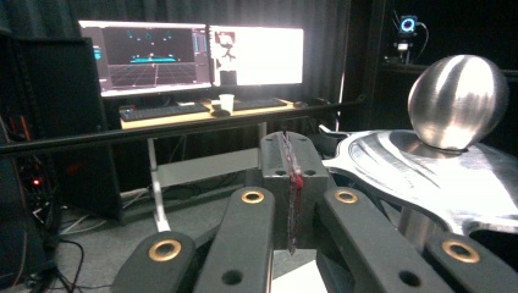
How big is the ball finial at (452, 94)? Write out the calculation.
True span: about 3.4 cm
Opposite edges: (431, 66), (484, 136)
Span in pixels = sqrt((484 - 431)^2 + (136 - 66)^2) = 88 px
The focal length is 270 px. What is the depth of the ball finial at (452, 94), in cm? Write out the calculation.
Depth = focal length * true span / span in pixels = 270 * 3.4 / 88 = 10.4 cm
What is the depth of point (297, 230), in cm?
8.5
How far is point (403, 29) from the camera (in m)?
1.293
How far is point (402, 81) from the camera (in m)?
1.366
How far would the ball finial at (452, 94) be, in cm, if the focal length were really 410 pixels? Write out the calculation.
Depth = focal length * true span / span in pixels = 410 * 3.4 / 88 = 15.8 cm
